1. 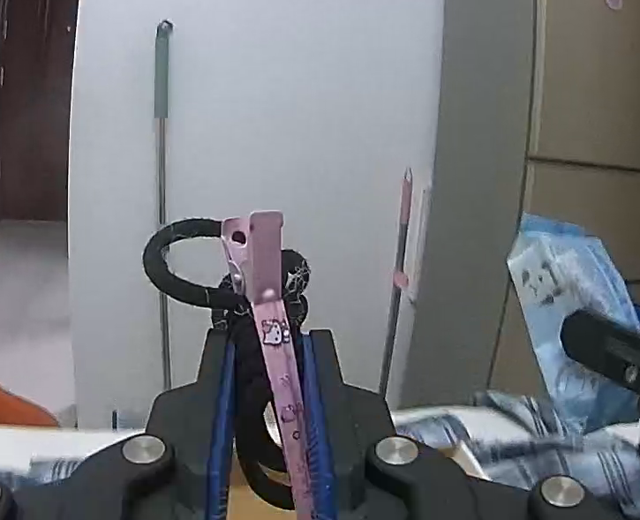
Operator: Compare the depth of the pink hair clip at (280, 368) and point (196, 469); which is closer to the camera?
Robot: point (196, 469)
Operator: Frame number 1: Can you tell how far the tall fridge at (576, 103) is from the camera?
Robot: 0.949 meters
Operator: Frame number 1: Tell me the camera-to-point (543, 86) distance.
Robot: 0.926 meters
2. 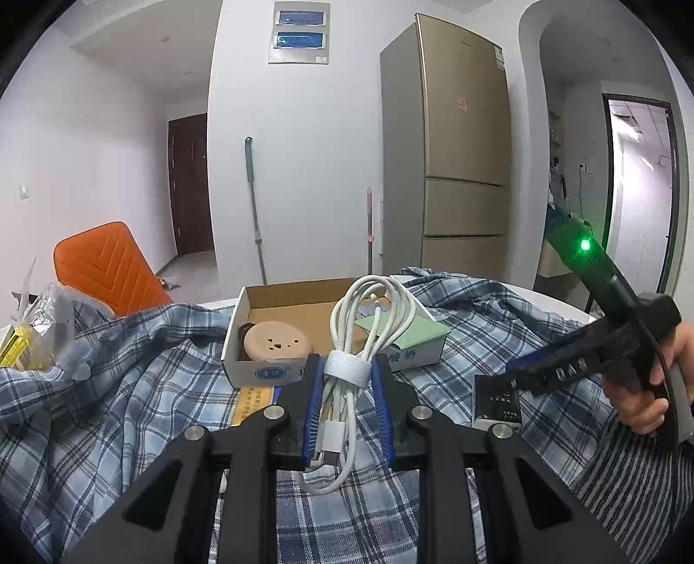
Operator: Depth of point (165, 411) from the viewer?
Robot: 0.204 meters
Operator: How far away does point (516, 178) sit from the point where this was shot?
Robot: 1.239 meters
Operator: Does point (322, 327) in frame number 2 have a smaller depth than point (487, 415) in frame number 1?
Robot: yes
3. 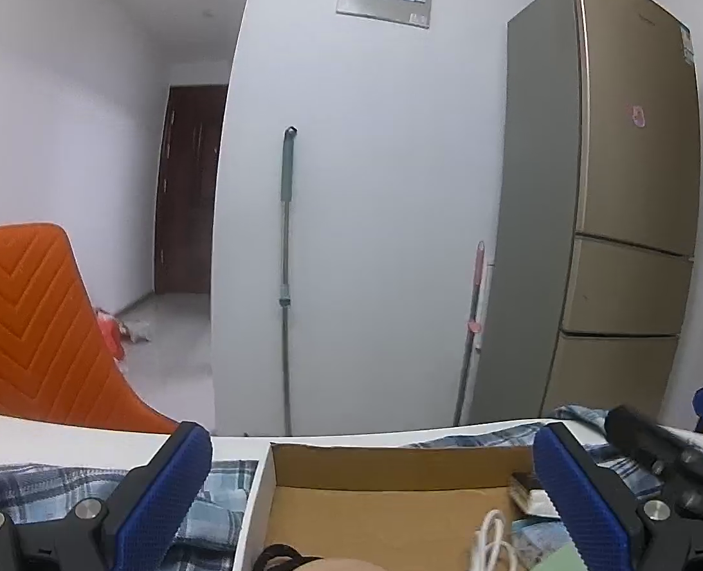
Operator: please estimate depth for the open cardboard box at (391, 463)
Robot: 0.256 meters
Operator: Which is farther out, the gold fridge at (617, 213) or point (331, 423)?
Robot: point (331, 423)
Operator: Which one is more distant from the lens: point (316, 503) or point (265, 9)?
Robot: point (265, 9)
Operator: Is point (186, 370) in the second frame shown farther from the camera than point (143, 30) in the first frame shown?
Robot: no
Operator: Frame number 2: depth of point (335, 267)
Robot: 1.540 meters
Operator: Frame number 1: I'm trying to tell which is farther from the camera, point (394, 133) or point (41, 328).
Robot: point (41, 328)
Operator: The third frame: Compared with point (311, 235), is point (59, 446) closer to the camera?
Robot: yes
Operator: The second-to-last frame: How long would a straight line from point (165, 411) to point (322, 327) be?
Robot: 0.233 meters
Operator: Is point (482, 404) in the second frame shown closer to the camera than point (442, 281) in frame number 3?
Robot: yes
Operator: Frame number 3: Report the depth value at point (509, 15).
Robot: 1.171 meters
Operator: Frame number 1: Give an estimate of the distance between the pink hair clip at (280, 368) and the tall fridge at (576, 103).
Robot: 1.039 meters
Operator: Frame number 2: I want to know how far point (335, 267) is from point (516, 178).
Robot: 1.236 meters
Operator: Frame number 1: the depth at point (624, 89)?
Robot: 0.964 meters
